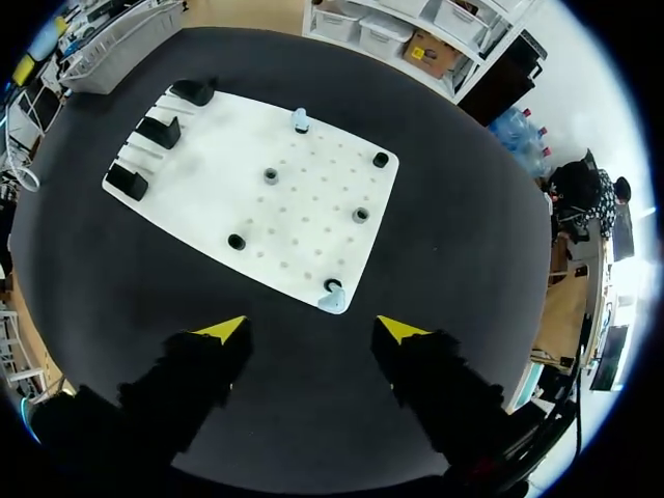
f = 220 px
Work out how far the surface at column 188, row 247 is from the camera's viewpoint. Answer: 16.4 centimeters
Work out how far the surface at column 495, row 309 is from the camera's viewpoint. Answer: 19.3 centimeters
Work out how far the surface at column 369, row 257 is from the camera's viewpoint. Answer: 18.3 centimeters
Work out how far the surface at column 364, row 169 is from the camera's viewpoint. Answer: 19.0 centimeters
